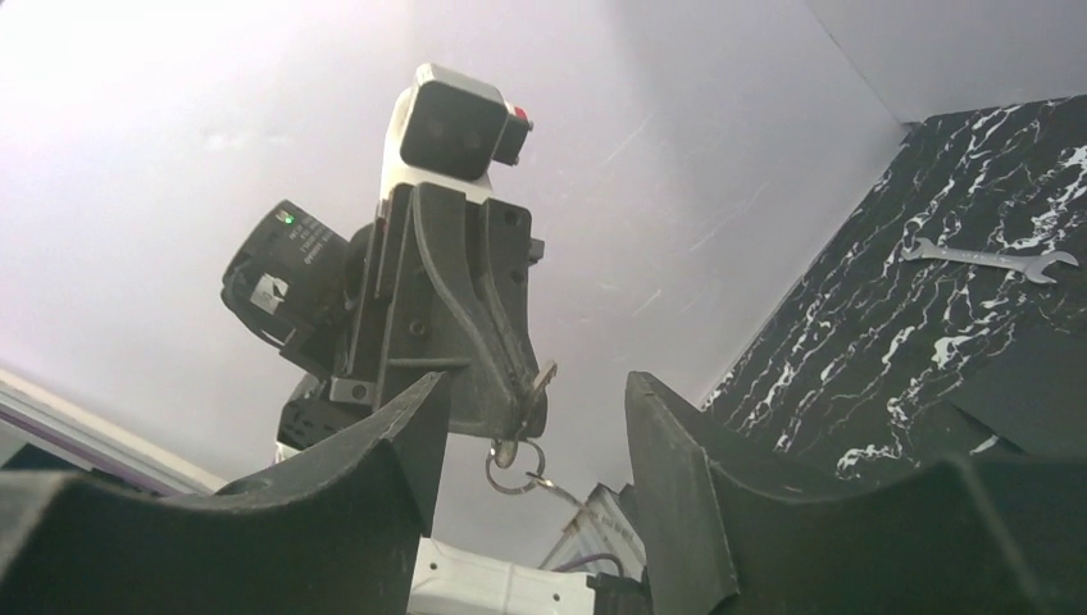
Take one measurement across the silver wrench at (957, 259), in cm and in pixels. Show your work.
Actual span: about 15.2 cm
Edge pixels: (901, 254), (1045, 267)
Apparent span = sqrt((1045 - 901)^2 + (267 - 254)^2) = 145 px
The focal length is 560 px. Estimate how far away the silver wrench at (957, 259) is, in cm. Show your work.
Distance = focal length * actual span / apparent span = 560 * 15.2 / 145 = 58.7 cm
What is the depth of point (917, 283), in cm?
64.9
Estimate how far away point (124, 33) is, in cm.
60.7
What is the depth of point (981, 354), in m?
0.537
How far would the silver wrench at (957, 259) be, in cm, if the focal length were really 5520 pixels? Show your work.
Distance = focal length * actual span / apparent span = 5520 * 15.2 / 145 = 578.6 cm
